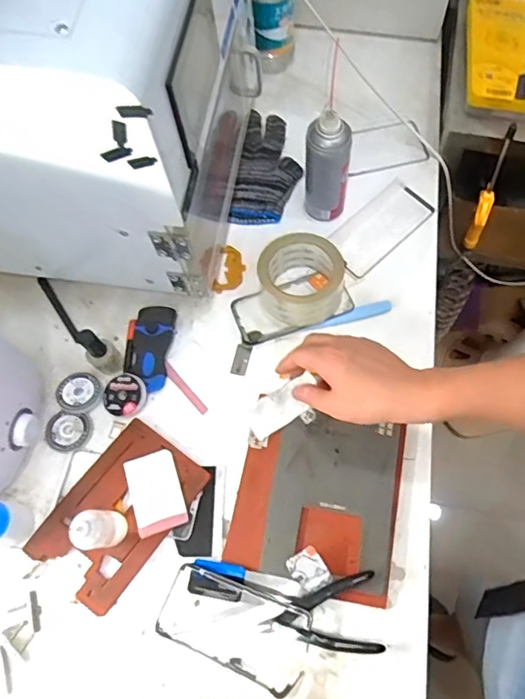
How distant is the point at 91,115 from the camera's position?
1.256 feet

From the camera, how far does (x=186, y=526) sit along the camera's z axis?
556mm

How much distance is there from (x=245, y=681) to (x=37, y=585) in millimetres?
224

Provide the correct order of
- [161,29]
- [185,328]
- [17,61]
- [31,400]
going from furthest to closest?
[185,328]
[31,400]
[161,29]
[17,61]

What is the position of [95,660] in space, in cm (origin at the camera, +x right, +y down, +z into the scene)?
(-15.5, 29.3, 51.5)

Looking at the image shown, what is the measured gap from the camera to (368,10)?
0.758 m

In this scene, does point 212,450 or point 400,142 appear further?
point 400,142

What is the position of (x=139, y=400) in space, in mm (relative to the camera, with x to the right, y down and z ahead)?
(-135, 57, 603)

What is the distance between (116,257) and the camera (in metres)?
0.577

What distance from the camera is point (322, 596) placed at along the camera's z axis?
519 mm

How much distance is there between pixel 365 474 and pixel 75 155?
1.318 ft

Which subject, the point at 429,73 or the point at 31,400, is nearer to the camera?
the point at 31,400

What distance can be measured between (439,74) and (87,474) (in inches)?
29.10

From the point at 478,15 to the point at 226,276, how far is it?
1.611 ft

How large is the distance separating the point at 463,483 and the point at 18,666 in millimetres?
963

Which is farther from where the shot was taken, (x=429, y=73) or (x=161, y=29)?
(x=429, y=73)

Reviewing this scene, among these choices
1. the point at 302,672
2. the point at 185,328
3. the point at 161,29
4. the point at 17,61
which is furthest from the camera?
the point at 185,328

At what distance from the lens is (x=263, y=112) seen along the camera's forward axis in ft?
2.466

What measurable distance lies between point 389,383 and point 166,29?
1.071ft

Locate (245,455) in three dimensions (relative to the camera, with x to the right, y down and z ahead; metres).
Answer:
(-0.017, 0.116, 0.579)

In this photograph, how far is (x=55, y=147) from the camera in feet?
1.383

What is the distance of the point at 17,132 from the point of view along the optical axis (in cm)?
41.4

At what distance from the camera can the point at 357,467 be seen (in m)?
0.555
